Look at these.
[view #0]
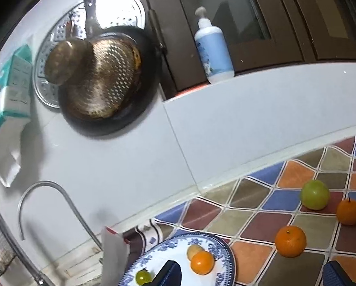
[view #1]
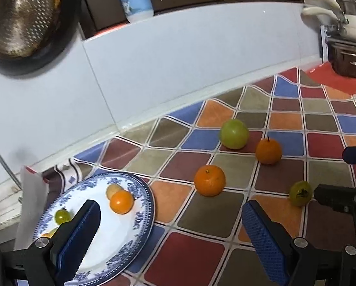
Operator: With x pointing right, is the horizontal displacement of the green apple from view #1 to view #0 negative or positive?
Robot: positive
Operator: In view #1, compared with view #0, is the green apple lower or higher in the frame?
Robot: higher
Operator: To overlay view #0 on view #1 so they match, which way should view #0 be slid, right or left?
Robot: left
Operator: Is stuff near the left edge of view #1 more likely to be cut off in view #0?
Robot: no
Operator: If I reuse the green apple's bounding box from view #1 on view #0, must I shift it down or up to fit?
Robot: down
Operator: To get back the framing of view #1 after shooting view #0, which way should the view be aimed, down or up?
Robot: down
